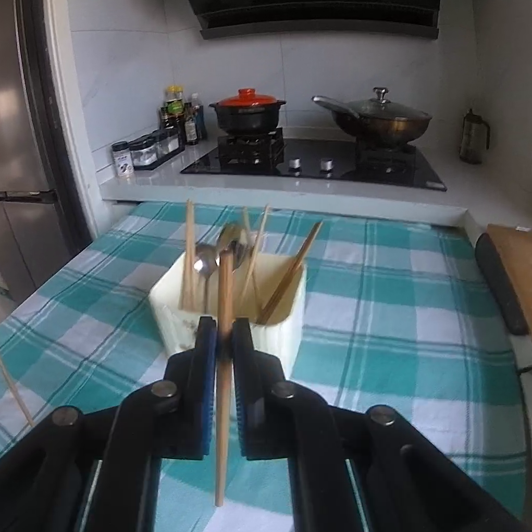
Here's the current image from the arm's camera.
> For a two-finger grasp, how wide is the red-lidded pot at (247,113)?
20.5 cm
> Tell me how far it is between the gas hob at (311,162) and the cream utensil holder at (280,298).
63.1 cm
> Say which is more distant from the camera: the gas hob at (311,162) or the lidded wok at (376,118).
The gas hob
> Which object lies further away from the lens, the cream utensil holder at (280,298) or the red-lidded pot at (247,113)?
The red-lidded pot
